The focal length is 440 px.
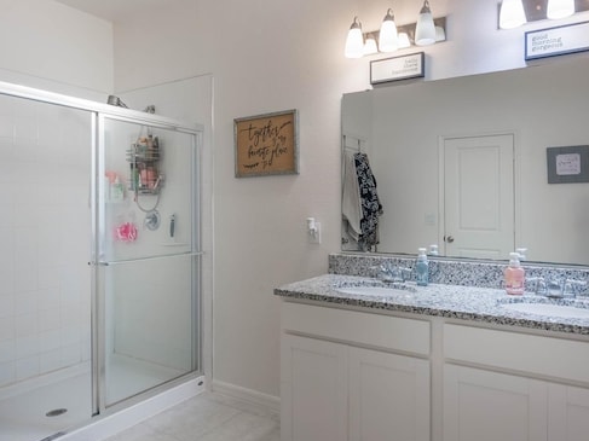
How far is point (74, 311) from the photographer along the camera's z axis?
3.26 metres

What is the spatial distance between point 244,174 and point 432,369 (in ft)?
5.38

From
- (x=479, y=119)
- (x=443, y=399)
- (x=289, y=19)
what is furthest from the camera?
(x=289, y=19)

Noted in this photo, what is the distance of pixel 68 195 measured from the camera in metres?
3.21

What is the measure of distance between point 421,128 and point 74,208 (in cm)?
250

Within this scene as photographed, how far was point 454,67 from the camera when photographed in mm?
2039

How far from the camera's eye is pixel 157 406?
2704 mm

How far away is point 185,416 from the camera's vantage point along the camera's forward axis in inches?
104

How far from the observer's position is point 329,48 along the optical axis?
95.2 inches

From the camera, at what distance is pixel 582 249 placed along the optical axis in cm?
178

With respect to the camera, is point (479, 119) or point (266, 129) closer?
point (479, 119)

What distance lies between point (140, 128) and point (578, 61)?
2.42 metres

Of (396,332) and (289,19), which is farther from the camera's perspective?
(289,19)

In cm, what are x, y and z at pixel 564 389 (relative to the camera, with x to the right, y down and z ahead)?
(87, 55, 138)

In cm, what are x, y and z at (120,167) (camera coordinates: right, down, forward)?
(-108, -33, 277)

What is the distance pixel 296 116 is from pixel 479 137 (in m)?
1.04

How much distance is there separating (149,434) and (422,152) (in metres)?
2.10

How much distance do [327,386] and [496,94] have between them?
1508mm

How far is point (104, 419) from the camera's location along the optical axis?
244 cm

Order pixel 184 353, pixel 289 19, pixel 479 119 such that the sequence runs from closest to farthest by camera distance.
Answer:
1. pixel 479 119
2. pixel 289 19
3. pixel 184 353

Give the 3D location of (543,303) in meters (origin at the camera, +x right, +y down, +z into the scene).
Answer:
(1.01, 0.34, 1.72)

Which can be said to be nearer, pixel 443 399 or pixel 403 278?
pixel 443 399

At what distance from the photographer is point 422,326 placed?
1.65 metres
